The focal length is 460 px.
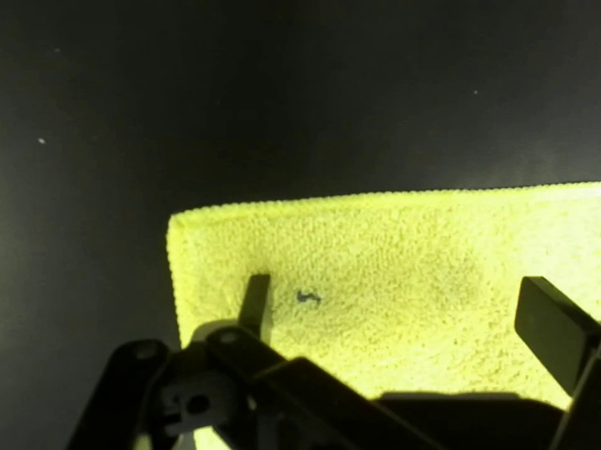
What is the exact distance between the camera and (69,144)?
0.490 ft

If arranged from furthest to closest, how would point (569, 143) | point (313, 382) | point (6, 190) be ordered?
point (569, 143) > point (6, 190) > point (313, 382)

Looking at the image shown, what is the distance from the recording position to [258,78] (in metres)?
0.153

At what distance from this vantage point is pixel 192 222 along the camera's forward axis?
0.158 meters

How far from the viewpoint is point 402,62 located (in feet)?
0.518

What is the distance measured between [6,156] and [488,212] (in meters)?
0.166

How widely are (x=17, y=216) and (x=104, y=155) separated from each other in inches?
1.35

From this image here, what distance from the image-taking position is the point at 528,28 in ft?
0.529

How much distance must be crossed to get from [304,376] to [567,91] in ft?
0.483

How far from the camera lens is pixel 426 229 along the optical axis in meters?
0.168

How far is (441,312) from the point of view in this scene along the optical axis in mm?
174

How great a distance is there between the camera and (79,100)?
0.483 feet

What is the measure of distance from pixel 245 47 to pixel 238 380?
105 mm

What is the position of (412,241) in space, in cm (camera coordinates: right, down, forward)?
(4.1, 0.6, 16.8)

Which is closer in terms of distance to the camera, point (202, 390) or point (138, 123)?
point (202, 390)

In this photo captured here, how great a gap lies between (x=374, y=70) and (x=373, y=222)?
5.3 centimetres

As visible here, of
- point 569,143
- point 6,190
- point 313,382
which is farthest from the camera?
point 569,143

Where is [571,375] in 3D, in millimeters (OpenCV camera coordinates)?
(76, 43, 128)

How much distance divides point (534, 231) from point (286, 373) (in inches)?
4.99

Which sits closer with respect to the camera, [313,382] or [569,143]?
[313,382]

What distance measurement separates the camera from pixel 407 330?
174mm

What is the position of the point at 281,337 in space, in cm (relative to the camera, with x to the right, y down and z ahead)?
(-0.7, 4.2, 16.9)

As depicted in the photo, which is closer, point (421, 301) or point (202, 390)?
point (202, 390)
